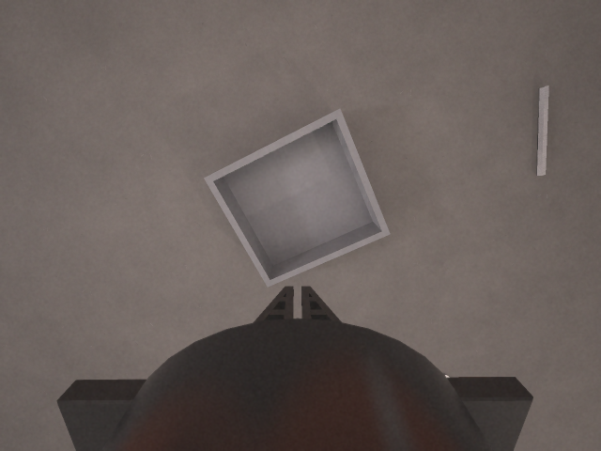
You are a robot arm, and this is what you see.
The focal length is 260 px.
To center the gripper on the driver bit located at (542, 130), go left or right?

Right

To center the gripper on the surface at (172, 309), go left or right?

Left

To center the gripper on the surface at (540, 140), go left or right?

Right

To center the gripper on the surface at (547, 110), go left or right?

Right

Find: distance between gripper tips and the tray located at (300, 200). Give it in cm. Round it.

Around 14 cm

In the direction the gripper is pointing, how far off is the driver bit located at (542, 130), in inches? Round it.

Around 5 in

